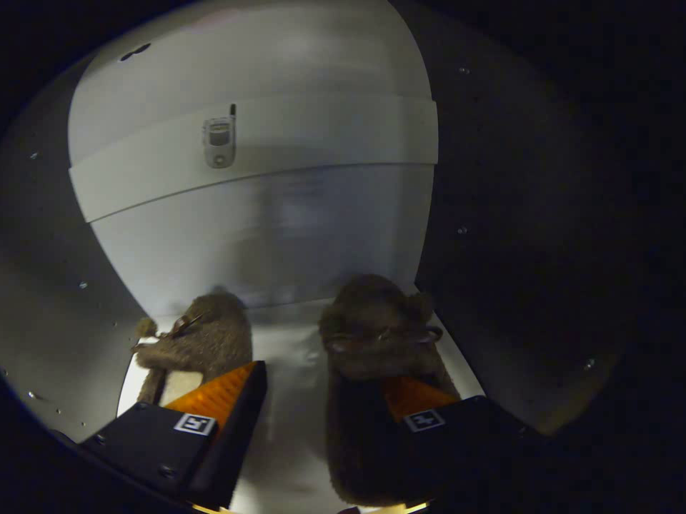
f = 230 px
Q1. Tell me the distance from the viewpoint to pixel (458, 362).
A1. The camera is 171mm from pixel (458, 362).

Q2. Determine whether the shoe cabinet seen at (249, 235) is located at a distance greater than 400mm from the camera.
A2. Nope.

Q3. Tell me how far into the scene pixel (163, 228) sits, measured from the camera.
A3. About 150mm.

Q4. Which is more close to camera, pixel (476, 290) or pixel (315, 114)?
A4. Looks like pixel (315, 114).

